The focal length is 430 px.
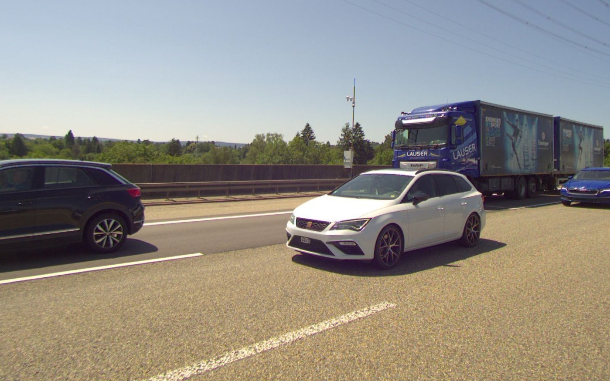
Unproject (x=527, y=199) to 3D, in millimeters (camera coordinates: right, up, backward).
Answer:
(9523, -352, -19069)

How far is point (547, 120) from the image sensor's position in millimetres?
21234

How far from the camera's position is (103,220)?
709cm

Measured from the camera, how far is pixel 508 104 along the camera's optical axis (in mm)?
18371

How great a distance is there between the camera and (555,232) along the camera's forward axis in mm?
9926

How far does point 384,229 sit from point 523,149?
15809mm

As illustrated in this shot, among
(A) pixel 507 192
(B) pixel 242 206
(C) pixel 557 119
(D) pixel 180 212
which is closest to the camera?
(D) pixel 180 212

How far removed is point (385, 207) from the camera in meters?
6.43

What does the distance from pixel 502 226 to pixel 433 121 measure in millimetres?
6110

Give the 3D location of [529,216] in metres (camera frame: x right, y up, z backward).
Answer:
(6.54, -0.70, -13.00)

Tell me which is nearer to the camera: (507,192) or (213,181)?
(213,181)

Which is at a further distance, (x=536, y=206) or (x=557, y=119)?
(x=557, y=119)

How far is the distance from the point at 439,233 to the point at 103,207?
559 centimetres

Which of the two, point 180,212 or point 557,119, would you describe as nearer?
point 180,212

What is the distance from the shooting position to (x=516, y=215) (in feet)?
43.0

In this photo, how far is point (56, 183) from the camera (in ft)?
25.8

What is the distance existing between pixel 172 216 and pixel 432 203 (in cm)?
761

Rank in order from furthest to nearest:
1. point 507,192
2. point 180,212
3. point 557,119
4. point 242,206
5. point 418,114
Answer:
1. point 557,119
2. point 507,192
3. point 418,114
4. point 242,206
5. point 180,212

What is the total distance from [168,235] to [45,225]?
2650 mm

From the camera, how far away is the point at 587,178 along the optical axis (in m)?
17.1

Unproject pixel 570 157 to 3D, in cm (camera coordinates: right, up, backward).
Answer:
(1385, 170, -2323)

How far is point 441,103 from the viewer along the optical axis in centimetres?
1669

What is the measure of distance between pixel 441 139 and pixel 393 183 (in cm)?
838
